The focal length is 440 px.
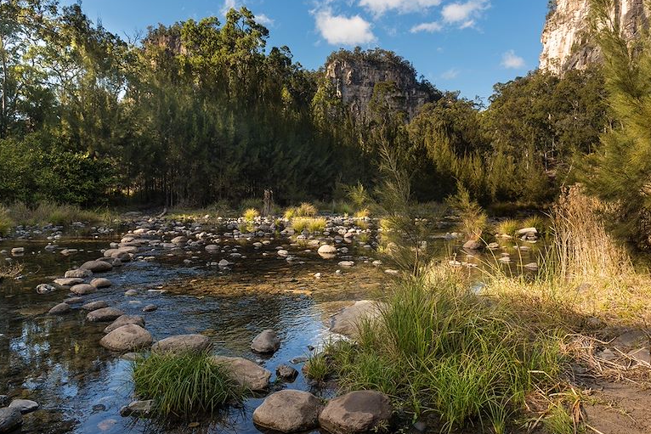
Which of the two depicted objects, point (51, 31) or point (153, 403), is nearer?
point (153, 403)

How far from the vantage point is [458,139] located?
40.0 m

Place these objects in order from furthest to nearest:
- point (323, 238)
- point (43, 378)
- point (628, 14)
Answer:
point (628, 14) → point (323, 238) → point (43, 378)

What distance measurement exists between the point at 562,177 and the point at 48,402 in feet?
28.1

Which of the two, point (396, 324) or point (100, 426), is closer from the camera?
point (100, 426)

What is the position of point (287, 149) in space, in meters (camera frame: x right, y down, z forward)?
(-2.46, -4.43, 28.60)

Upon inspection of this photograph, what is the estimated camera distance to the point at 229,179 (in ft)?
86.5

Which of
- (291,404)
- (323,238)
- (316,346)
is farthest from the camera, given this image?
(323,238)

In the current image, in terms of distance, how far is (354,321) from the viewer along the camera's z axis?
5.20 metres

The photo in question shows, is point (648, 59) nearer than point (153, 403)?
No

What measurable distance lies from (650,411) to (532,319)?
1.66m

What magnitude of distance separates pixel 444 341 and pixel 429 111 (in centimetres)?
6854

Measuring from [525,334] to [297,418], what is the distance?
7.43 ft

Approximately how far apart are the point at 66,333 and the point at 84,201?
1986cm

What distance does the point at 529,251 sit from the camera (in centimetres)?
1208

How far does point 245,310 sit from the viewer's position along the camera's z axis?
21.3 feet

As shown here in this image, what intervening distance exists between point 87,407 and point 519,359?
3617 millimetres

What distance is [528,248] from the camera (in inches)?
498

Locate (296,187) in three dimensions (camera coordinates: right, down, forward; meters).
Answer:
(-1.87, -1.90, 28.06)

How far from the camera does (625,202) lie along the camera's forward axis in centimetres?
577

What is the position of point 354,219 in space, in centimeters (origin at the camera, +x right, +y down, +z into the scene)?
(146, 12, 2179)

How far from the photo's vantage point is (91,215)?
762 inches

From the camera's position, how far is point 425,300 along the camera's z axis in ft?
13.6
